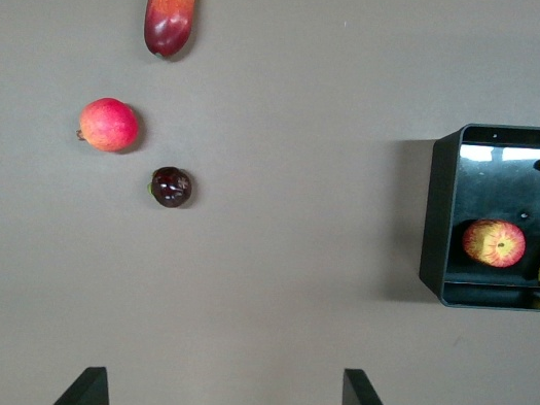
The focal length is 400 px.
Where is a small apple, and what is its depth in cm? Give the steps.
Position in the image: (492, 241)
Endpoints: (486, 264), (501, 219)
Span in the image = √((501 - 486)² + (264 - 219)²) = 47 px
Physical span ≈ 6.7 cm
Distance = focal length × physical span / span in the image = 400 × 6.7 / 47 = 57.0 cm
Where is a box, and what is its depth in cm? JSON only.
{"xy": [486, 174], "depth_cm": 61.1}
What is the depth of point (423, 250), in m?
0.620
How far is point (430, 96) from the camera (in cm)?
59.7
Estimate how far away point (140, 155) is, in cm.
62.3
